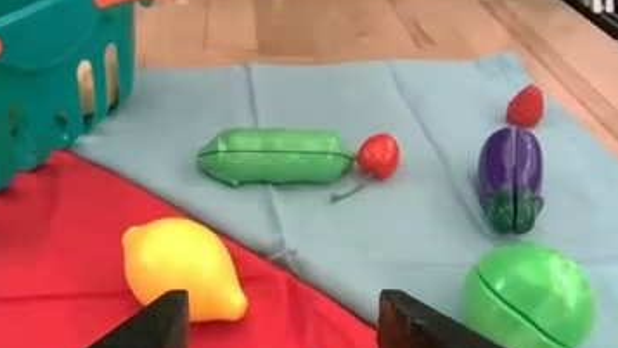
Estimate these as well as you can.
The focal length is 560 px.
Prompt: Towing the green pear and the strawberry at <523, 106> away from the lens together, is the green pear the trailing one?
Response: Yes.

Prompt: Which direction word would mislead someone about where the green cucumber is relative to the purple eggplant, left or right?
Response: Right.

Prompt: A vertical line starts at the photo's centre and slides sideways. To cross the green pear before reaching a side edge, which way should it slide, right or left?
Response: Right.

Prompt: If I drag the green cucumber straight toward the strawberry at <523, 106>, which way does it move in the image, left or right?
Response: Right.

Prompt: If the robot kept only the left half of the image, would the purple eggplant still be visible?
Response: No.

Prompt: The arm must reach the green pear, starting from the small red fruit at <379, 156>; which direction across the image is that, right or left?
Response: Right.

